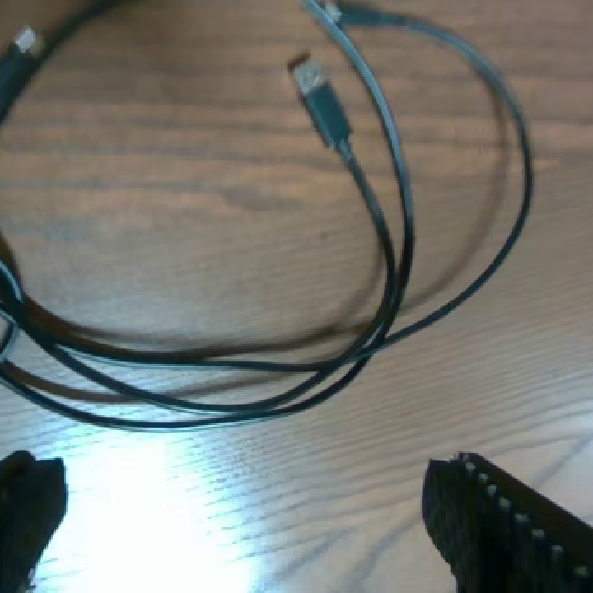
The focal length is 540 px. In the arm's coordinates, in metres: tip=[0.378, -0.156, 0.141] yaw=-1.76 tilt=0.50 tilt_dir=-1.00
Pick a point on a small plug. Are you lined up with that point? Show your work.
Small plug: pixel (320, 99)
Where the gripper would land: (118, 333)
Gap right in the image ≈ 0.092 m
Gap up in the image ≈ 0.106 m
Image right, in the arm's axes = (cos(yaw), sin(yaw)) = (cos(-1.76), sin(-1.76)) = (-0.188, -0.982)
Image up, in the arm's axes = (-sin(yaw), cos(yaw)) = (0.982, -0.188)
Move = gap right × image right + gap up × image up = 0.092 × (-0.188, -0.982) + 0.106 × (0.982, -0.188) = (0.087, -0.110) m
Target = tip + move = (0.378, -0.156) + (0.087, -0.110) = (0.465, -0.266) m
Distance to move = √(0.087² + (-0.110)²) = 0.140 m
Lined up (within 0.02 m)? 0.140 ≥ 0.02, so no
